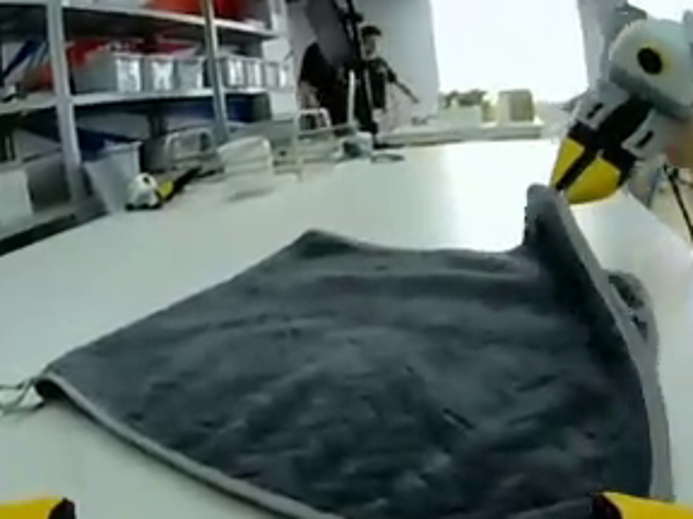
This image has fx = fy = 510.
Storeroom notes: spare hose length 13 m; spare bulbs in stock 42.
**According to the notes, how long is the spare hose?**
13 m

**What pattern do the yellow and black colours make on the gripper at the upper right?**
Bands or stripes

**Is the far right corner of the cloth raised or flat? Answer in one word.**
Raised

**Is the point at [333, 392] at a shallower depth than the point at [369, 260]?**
yes

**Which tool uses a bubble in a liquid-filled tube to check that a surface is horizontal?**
A spirit level

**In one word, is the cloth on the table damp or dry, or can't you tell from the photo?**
Unknown

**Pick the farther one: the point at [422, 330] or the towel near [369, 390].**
the point at [422, 330]

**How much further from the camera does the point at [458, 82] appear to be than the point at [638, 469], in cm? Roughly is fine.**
approximately 575cm

